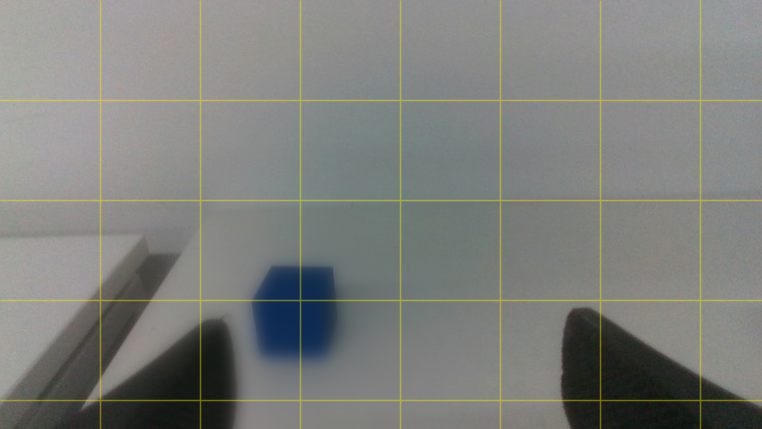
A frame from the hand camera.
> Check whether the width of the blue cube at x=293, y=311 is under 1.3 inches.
no
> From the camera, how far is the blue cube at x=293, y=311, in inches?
about 15.2 inches
